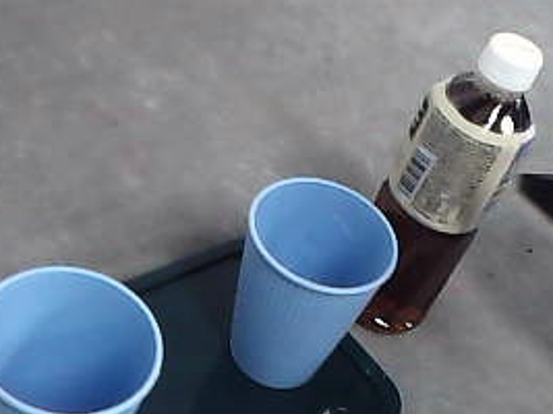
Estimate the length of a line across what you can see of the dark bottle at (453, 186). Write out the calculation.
Physical size: about 5.7 cm
Edge pixels: (399, 157), (487, 205)
Size in pixels = sqrt((487 - 399)^2 + (205 - 157)^2) = 100 px
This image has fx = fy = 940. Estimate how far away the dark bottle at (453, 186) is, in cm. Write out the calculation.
Depth = focal length * physical size / size in pixels = 940 * 5.7 / 100 = 53.6 cm
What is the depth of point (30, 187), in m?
0.629
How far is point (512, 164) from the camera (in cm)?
53.1
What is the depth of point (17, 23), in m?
0.747
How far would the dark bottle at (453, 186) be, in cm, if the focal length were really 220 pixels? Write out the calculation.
Depth = focal length * physical size / size in pixels = 220 * 5.7 / 100 = 12.5 cm
